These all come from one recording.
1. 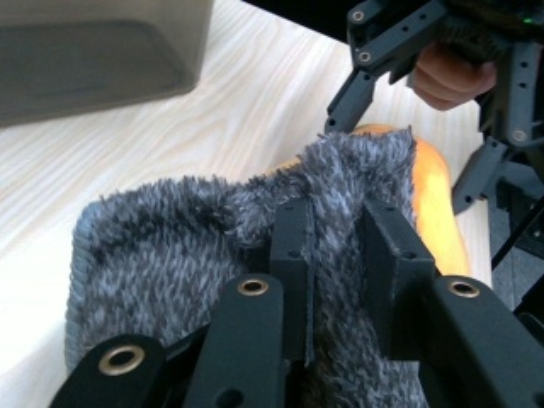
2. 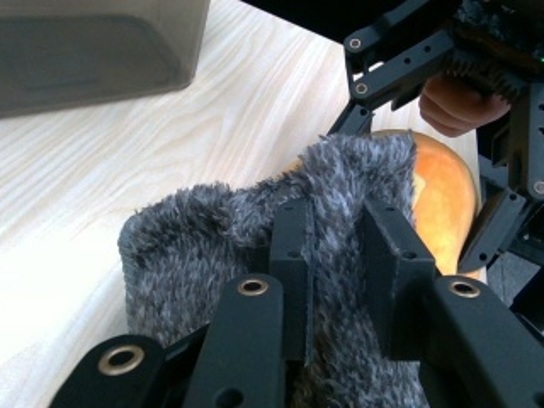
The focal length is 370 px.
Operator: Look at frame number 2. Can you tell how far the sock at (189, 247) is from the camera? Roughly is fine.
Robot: roughly 121 mm
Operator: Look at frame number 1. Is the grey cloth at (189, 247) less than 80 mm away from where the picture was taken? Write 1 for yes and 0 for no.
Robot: 0
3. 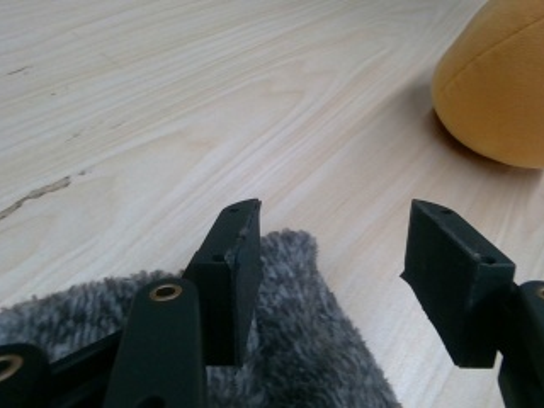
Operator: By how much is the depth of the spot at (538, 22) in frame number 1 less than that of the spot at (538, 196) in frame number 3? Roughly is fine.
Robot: 76 mm
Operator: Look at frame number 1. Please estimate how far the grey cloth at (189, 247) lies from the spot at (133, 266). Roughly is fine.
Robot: roughly 16 mm
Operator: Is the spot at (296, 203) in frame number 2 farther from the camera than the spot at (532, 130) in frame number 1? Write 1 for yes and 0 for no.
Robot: 0
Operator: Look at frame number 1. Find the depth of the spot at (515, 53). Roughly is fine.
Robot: roughly 153 mm
